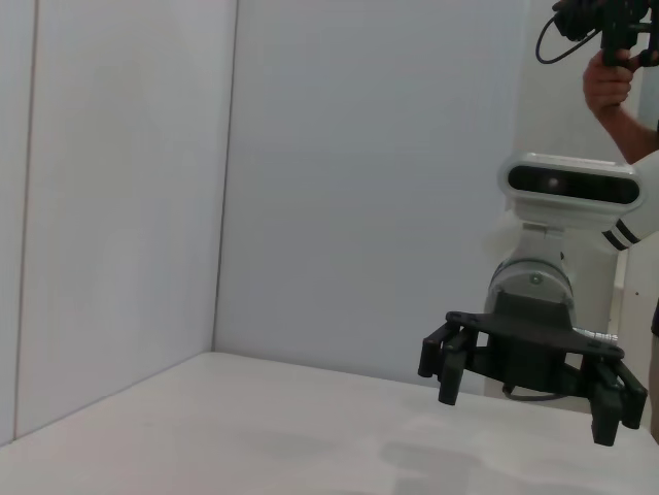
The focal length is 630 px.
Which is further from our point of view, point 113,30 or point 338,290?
point 338,290

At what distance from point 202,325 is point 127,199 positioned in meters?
0.275

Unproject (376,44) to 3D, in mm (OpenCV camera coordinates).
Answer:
(75, -286, 877)

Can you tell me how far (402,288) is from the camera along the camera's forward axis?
2.941ft

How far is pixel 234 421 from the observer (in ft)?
2.299

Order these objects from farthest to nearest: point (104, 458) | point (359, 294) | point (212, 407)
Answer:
point (359, 294), point (212, 407), point (104, 458)

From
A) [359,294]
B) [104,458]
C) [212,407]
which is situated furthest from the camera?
[359,294]

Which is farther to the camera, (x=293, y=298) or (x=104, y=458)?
(x=293, y=298)

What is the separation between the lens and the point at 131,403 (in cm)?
72.5

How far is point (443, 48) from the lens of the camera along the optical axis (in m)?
0.853

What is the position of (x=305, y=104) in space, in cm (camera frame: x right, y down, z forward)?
(-2.5, -21.2, 91.2)

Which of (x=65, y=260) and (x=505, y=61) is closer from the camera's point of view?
(x=65, y=260)

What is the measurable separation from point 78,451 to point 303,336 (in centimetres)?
40.5

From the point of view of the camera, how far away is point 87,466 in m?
0.567

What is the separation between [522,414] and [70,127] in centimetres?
63.3

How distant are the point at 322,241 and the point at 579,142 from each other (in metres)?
1.025

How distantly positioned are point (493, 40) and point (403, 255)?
31.0 centimetres

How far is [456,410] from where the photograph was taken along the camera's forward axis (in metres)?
0.802

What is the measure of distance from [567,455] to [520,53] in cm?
50.1

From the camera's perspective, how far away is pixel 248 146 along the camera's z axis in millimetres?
942

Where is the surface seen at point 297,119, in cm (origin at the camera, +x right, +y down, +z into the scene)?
(-3.7, -19.2, 91.7)

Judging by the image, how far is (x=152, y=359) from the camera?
80.6 centimetres

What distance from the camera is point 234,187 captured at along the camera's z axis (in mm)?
953
